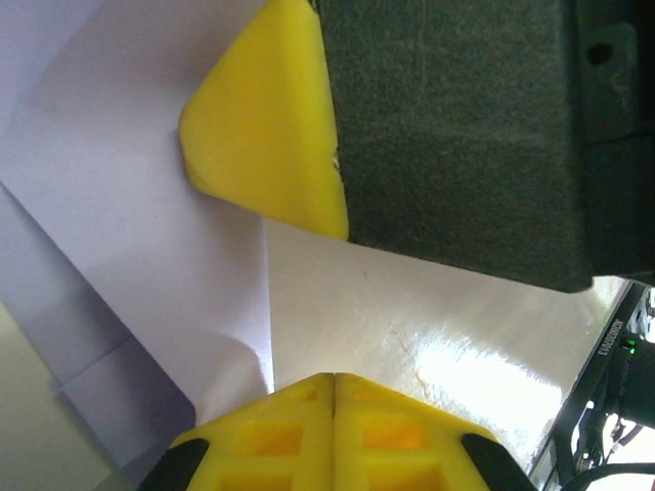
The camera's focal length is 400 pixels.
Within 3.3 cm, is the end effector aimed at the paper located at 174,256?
No
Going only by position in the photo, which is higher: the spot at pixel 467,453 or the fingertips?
The fingertips
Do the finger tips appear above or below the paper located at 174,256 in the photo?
Below
